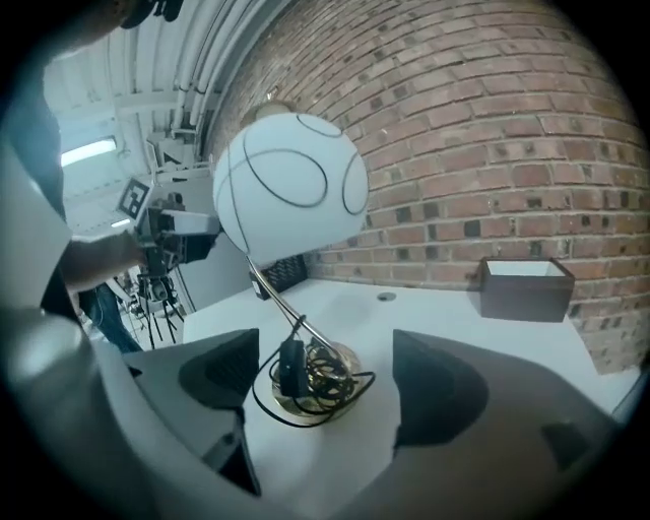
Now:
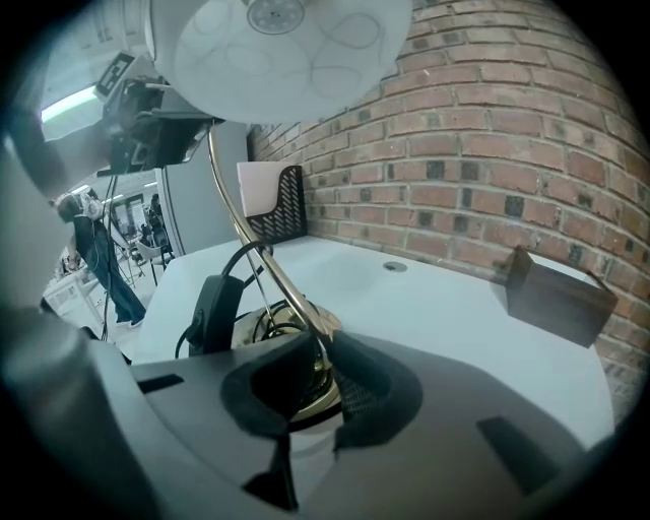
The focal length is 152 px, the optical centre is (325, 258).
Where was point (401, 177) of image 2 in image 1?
[378, 224]
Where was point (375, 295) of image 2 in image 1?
[374, 324]
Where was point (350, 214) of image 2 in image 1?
[343, 258]
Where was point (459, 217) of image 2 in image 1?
[429, 248]
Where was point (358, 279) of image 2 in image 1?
[359, 314]
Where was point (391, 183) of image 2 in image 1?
[371, 230]
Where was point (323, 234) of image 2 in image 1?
[322, 276]
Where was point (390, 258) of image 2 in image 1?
[381, 289]
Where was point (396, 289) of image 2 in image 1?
[390, 317]
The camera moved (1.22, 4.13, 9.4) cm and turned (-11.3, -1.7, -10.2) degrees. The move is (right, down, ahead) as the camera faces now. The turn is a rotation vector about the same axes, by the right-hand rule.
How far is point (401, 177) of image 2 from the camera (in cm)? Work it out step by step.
In image 1: (378, 224)
Lens distortion: too large to triangulate
Depth ≈ 33.4 cm
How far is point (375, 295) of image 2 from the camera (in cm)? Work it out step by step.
In image 1: (374, 324)
Lens distortion: small
Corrected for the turn = (374, 324) rotated by (11.3, 1.7, 10.2) degrees = (366, 299)
Disparity in x = 366 - 375 = -9 px, too small to triangulate
Depth ≈ 26.4 cm
